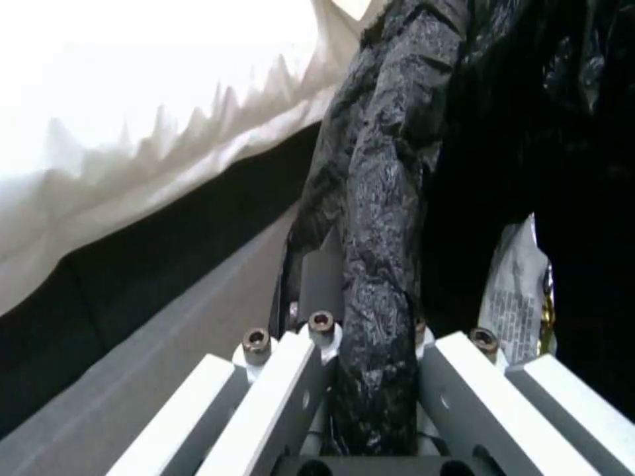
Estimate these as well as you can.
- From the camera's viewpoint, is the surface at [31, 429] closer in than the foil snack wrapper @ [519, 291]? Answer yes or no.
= No
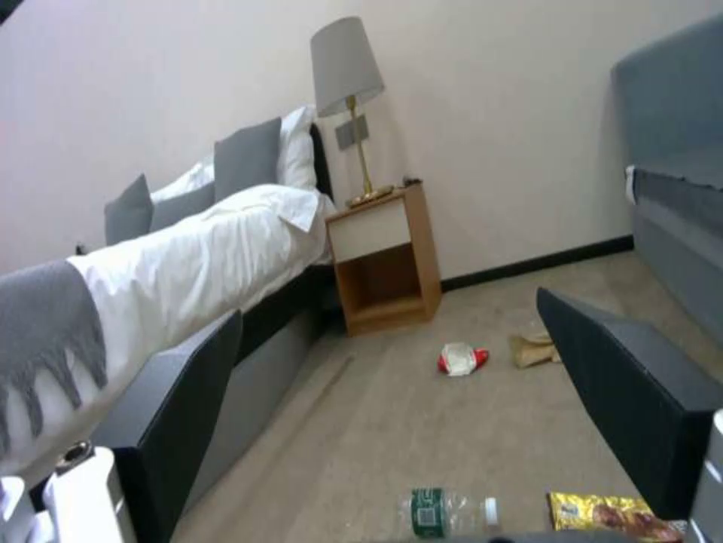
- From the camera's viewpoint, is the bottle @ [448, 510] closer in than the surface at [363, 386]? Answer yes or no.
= Yes
